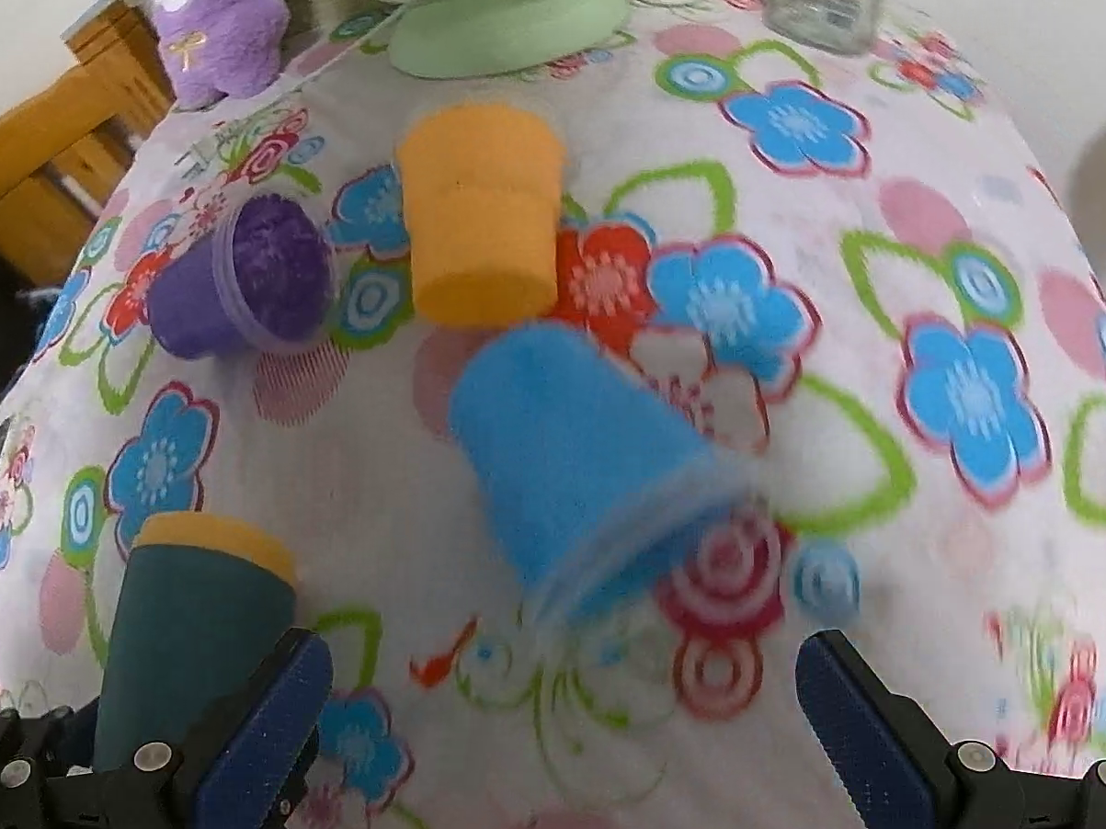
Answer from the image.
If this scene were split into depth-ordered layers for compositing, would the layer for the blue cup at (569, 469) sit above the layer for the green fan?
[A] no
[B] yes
B
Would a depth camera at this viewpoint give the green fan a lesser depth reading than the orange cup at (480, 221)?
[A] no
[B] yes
A
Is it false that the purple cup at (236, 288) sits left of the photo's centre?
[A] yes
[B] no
B
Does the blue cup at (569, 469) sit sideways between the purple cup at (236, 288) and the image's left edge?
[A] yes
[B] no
B
